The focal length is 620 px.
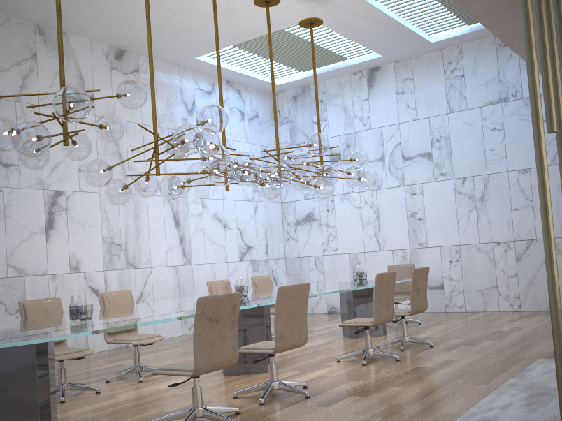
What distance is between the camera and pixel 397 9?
32.9ft

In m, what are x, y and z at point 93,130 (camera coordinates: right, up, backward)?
(-3.00, 1.27, -9.95)

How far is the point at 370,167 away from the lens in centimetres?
1271

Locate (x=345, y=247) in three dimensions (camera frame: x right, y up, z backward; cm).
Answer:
(136, -78, -1299)

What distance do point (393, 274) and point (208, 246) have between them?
549cm

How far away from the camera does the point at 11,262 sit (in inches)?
337

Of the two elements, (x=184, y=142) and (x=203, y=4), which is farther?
(x=203, y=4)

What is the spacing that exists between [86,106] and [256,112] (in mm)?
8989

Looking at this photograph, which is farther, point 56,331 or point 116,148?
point 116,148

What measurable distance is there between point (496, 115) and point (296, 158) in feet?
16.2

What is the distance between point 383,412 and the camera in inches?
184

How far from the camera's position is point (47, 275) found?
8993mm

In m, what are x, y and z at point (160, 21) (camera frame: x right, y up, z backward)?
(-1.85, 2.90, -9.57)

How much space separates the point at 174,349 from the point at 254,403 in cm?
419

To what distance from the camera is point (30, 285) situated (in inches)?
345

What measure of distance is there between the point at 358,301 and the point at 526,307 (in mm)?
3696

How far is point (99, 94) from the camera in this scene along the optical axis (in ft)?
33.3

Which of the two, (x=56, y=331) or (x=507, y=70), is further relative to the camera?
(x=507, y=70)

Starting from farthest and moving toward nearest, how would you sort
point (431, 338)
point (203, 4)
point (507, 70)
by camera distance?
point (507, 70) → point (203, 4) → point (431, 338)

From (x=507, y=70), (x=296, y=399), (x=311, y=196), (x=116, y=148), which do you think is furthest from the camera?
(x=311, y=196)

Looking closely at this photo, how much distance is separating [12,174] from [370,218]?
22.6 ft

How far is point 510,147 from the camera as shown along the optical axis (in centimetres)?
1109

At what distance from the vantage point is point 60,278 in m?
9.16
